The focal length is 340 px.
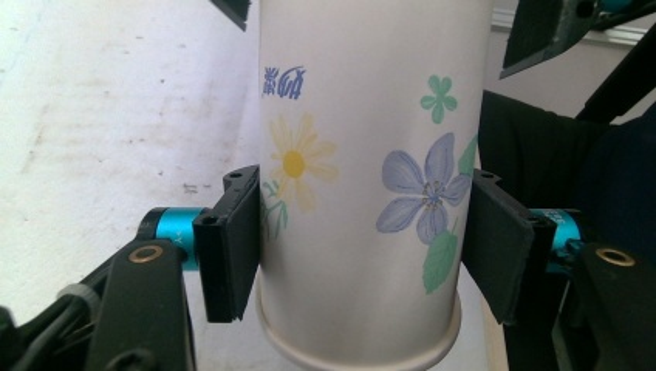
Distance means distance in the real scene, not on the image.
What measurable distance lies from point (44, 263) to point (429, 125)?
0.683 ft

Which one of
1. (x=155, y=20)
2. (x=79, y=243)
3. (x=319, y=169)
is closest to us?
(x=319, y=169)

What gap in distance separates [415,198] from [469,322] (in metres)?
0.137

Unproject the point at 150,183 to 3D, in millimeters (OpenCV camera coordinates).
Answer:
(-102, -1, 193)

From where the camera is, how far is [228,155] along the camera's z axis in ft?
0.660

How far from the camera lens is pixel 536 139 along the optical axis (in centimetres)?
31.6

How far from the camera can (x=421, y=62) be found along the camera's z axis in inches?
2.26

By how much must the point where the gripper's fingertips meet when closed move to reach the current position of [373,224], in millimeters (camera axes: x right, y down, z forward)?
(-1, 0, -50)

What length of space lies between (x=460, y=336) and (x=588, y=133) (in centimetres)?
26.7

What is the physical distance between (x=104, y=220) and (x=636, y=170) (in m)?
0.355

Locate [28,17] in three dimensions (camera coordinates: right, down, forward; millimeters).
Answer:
(-216, -121, 241)

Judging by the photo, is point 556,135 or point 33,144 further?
point 556,135

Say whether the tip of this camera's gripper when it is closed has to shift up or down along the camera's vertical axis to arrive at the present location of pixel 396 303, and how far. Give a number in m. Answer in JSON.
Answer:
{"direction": "down", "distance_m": 0.017}

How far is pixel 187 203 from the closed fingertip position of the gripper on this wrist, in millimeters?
117

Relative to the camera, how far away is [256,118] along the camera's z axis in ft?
0.698

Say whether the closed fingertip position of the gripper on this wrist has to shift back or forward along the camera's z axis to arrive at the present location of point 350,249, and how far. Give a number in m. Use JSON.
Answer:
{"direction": "back", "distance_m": 0.048}

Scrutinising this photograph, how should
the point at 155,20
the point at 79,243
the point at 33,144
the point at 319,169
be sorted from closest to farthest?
the point at 319,169 → the point at 79,243 → the point at 33,144 → the point at 155,20

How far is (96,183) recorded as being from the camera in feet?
0.631

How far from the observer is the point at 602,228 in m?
0.256

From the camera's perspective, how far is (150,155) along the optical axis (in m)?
0.200

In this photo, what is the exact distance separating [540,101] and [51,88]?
971 mm

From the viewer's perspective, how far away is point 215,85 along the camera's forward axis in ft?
0.728

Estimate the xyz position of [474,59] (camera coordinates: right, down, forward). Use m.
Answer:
(0.027, -0.024, 0.062)

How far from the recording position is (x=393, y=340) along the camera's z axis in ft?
0.232

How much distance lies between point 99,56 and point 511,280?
0.902 ft

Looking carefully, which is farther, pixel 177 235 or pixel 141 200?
pixel 141 200

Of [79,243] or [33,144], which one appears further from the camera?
[33,144]
